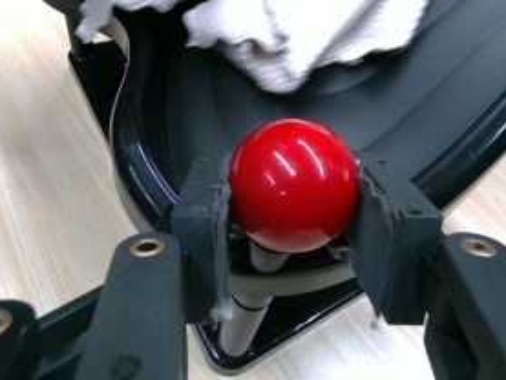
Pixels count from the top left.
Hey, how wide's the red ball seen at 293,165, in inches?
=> 1.1
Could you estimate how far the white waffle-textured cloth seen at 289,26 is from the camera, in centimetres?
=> 14.3
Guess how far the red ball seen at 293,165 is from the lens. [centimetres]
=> 8.5
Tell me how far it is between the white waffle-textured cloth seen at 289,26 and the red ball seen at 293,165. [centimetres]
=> 7.6
